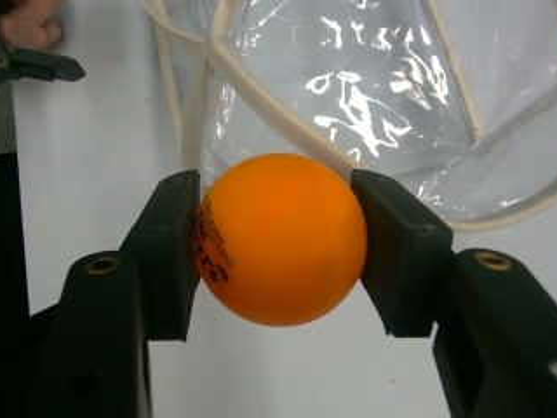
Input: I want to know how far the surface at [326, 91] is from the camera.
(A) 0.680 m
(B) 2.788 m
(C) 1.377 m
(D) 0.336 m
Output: D
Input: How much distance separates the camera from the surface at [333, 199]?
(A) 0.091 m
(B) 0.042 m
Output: A
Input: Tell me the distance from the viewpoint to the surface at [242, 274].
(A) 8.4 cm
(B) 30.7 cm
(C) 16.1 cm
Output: A
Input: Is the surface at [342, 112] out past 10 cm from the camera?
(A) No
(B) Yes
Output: B
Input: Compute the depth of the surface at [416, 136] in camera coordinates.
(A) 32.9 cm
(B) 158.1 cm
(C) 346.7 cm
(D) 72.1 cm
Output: A
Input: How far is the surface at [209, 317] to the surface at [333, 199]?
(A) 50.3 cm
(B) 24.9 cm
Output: B
